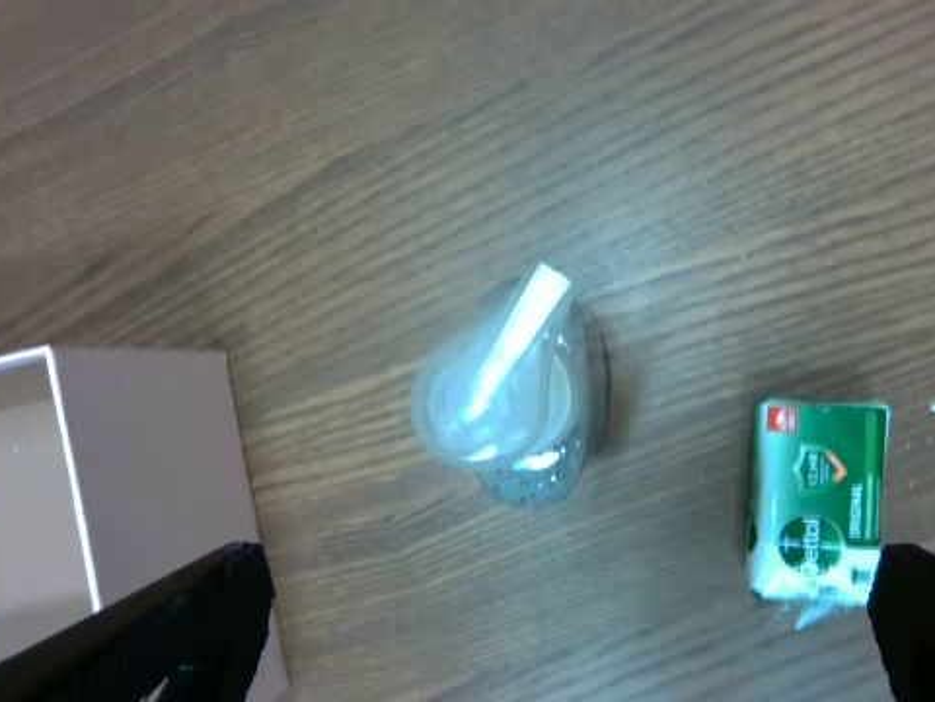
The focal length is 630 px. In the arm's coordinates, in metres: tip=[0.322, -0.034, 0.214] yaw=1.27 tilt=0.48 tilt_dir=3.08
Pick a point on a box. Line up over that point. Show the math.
Box: pixel (96, 488)
Spot straight below the gripper: (618, 432)
Offset right in the picture: about -0.206 m
Offset up in the picture: about -0.017 m
Picture right, in the arm's axes = (cos(yaw), sin(yaw)) = (cos(1.27), sin(1.27)) = (0.296, 0.955)
Picture up, in the arm's axes = (-sin(yaw), cos(yaw)) = (-0.955, 0.296)
Move = offset right * picture right + offset up * picture up = -0.206 * (0.296, 0.955) + (-0.017) * (-0.955, 0.296) = (-0.045, -0.202) m
New position = tip + move = (0.322, -0.034) + (-0.045, -0.202) = (0.277, -0.236) m
Distance to move = sqrt((-0.045)^2 + (-0.202)^2) = 0.207 m
Lined up to begin with (within 0.02 m)? 0.207 >= 0.02, so no
